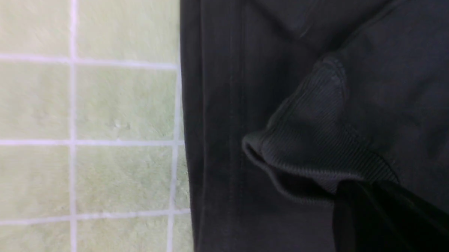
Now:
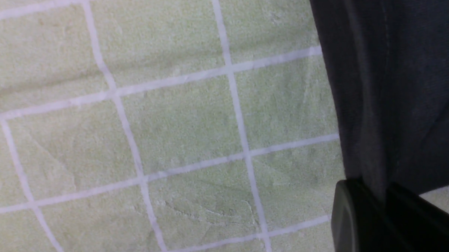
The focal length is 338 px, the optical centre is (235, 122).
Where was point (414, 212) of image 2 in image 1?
on the gripper
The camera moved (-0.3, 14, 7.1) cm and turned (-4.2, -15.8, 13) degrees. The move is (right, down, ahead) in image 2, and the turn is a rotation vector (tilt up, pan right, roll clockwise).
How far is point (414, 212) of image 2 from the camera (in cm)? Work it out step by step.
Match in image 1: it moves with the camera, so can't triangulate
Estimated depth ≈ 8.8 cm
